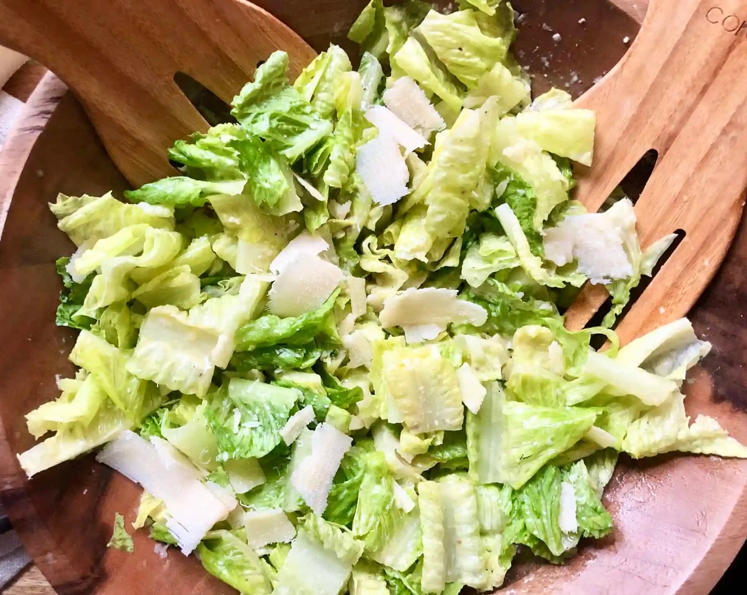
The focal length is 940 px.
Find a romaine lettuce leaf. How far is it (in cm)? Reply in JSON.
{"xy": [519, 438], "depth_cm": 37.8}
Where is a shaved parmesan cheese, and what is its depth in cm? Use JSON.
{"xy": [166, 487], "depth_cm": 37.4}
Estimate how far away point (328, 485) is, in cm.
37.2
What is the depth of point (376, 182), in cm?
39.7
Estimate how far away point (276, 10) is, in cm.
40.5
